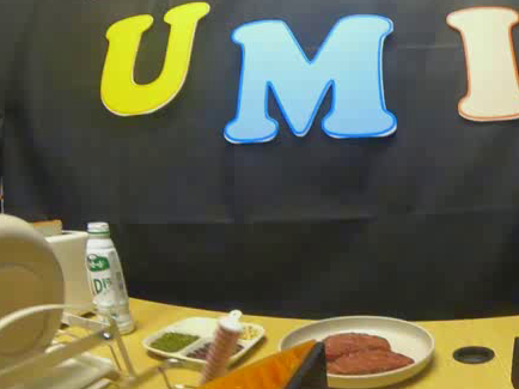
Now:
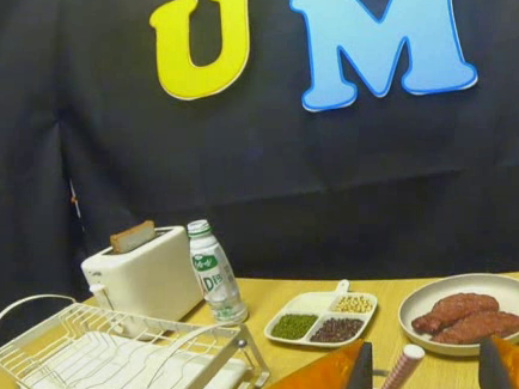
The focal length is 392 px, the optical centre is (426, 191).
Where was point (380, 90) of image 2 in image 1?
[300, 129]
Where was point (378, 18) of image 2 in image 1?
[310, 59]
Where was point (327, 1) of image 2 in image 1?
[266, 37]
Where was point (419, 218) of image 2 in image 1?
[321, 261]
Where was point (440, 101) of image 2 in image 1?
[358, 146]
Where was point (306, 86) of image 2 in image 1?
[231, 118]
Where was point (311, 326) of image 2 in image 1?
[191, 344]
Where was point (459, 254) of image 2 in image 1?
[359, 300]
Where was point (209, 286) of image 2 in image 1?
[99, 289]
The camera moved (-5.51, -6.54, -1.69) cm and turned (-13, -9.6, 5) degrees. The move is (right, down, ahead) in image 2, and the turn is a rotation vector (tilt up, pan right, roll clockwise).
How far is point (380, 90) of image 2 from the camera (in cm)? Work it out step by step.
Same point in image 1: (300, 129)
Lens distortion: too large to triangulate
Depth: about 72.7 cm
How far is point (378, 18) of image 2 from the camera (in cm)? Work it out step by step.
Same point in image 1: (310, 59)
Lens distortion: too large to triangulate
Depth: about 69.7 cm
